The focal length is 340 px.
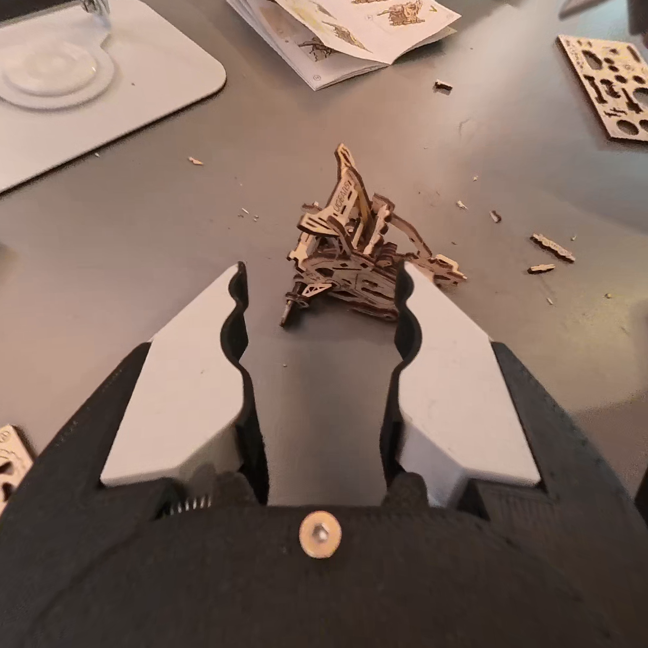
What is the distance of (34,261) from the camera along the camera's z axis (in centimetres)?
19.9

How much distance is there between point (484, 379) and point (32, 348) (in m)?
0.219

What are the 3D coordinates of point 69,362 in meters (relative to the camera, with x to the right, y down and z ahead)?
(-0.135, 0.019, 0.181)

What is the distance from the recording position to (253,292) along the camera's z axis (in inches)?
8.17

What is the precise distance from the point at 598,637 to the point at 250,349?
170 mm

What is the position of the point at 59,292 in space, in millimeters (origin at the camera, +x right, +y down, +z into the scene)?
(-154, -19, 195)

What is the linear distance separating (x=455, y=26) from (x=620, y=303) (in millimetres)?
336

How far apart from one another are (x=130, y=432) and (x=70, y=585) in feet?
0.086

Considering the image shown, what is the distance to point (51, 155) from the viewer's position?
0.737 feet

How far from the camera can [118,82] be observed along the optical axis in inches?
10.11

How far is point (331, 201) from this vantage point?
154 millimetres

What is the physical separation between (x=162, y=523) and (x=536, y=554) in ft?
0.183

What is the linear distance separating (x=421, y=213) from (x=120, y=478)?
23.8cm

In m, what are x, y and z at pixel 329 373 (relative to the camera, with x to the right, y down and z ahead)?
(0.003, 0.027, 0.194)

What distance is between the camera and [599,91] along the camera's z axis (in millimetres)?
320

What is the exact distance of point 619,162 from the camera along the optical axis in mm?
288

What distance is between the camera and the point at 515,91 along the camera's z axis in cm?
31.2

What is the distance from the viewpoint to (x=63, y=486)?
0.199ft
